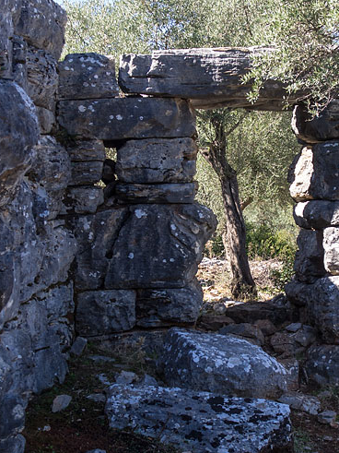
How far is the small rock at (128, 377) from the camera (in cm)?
857.8
